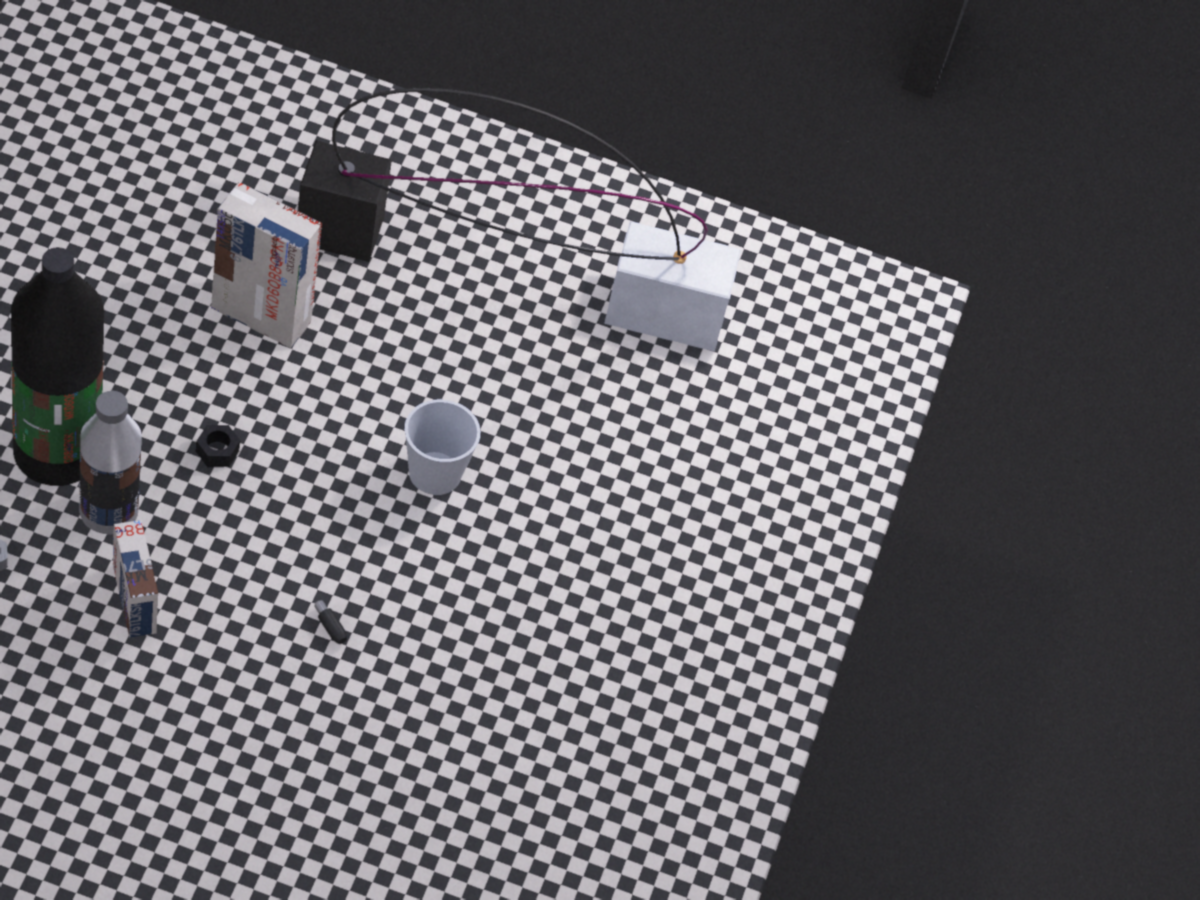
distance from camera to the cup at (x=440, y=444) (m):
3.3
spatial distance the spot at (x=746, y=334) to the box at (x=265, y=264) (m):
0.5
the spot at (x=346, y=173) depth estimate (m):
3.4
